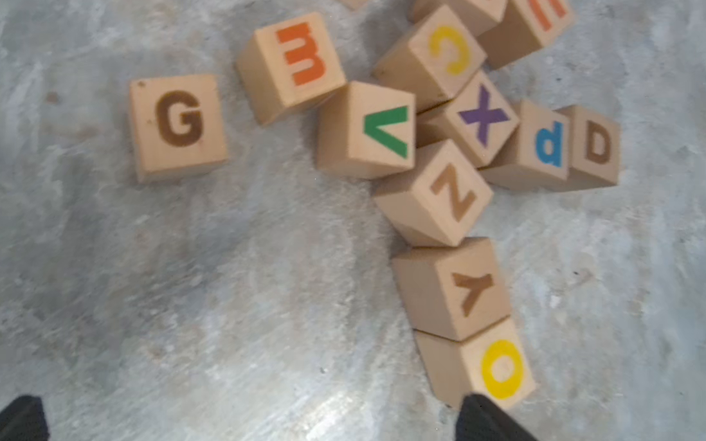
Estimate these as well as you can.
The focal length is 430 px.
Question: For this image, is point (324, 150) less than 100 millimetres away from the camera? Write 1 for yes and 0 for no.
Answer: 0

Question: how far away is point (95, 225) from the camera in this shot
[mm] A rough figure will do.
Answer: Relative to the camera, point (95, 225) sits at a depth of 144 millimetres.

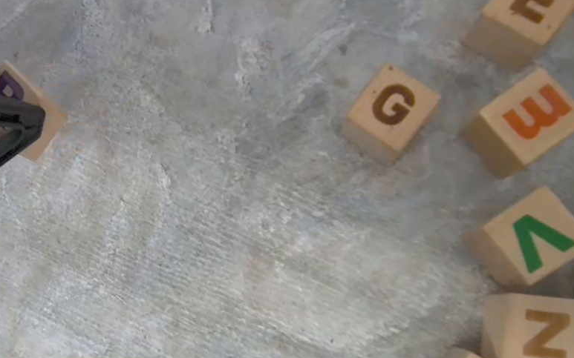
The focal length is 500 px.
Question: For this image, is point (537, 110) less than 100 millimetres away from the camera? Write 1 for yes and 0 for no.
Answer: 0

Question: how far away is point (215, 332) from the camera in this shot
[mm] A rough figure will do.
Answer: Relative to the camera, point (215, 332) sits at a depth of 273 millimetres.

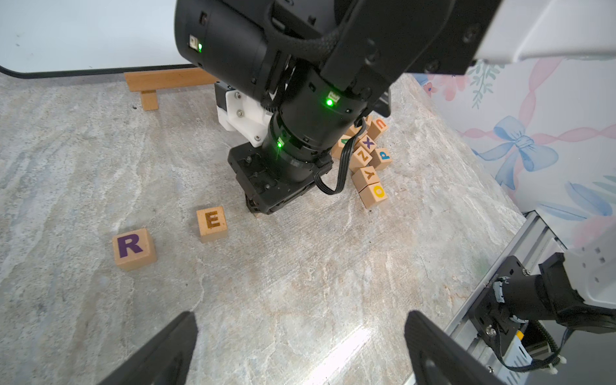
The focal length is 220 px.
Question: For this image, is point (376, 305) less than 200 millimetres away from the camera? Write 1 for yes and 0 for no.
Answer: 0

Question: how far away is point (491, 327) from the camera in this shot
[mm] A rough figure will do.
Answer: Relative to the camera, point (491, 327) sits at a depth of 360 millimetres.

